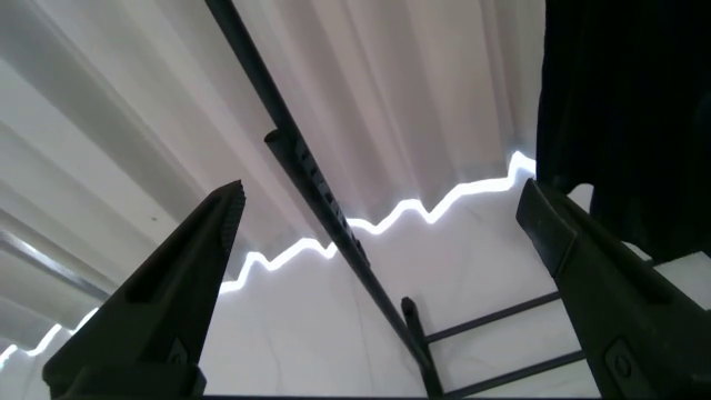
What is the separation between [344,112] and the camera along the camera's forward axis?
0.976 m

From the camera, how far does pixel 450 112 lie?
3.360 feet

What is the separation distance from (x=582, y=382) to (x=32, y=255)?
5.187ft

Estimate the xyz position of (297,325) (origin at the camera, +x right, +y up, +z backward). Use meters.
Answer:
(-0.157, -0.352, -1.065)

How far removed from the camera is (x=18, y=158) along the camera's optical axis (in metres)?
0.906

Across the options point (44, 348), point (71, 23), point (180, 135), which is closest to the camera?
point (71, 23)

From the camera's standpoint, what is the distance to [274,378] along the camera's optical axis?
97.8 cm

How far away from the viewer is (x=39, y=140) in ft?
2.895

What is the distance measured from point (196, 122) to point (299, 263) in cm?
54.1

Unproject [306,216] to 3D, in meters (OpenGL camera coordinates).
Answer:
(-0.147, -0.037, -1.197)

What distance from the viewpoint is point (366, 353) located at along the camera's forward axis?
0.943 m

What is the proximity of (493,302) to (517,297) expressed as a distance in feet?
0.193

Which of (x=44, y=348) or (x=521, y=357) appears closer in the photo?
(x=521, y=357)

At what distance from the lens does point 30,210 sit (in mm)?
1024

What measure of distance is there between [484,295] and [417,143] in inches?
18.20

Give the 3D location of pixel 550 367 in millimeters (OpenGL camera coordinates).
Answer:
(437, -354, -786)

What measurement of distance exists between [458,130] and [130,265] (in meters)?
1.169

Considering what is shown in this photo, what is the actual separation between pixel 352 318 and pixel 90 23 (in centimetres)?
92.9

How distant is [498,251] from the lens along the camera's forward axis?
1.004 metres

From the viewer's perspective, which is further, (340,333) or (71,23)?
(340,333)

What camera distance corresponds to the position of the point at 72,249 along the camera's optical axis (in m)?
1.160

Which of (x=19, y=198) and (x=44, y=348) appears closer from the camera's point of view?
(x=19, y=198)

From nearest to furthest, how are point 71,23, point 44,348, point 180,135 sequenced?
point 71,23 → point 180,135 → point 44,348
